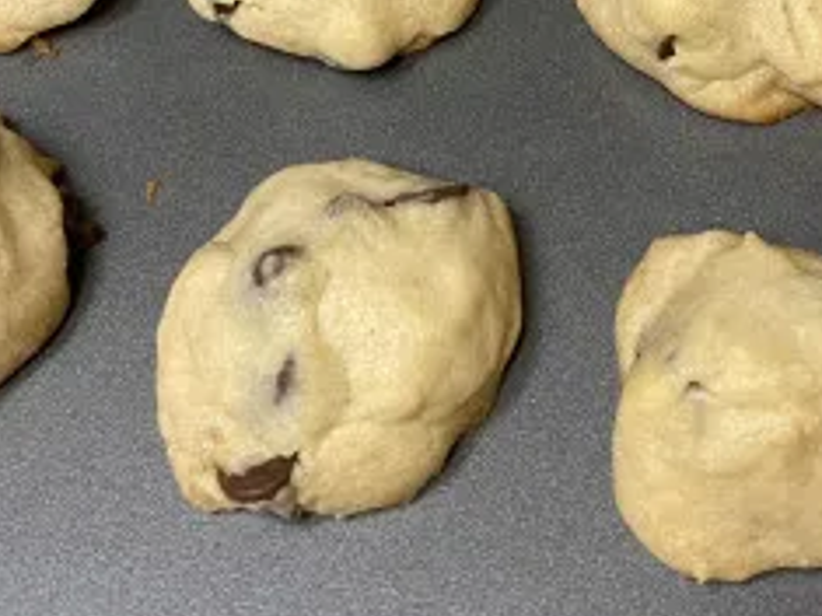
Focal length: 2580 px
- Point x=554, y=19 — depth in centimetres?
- 35.0 cm
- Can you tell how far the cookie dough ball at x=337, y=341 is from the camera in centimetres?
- 31.2 cm
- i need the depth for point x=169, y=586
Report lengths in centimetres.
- 31.1 cm
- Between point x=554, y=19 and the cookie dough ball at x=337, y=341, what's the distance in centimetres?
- 6.0 cm
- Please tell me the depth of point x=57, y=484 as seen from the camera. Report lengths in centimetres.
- 31.8 cm
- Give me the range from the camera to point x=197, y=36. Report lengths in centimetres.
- 35.3 cm
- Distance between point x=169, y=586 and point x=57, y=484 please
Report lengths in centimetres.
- 2.0 cm
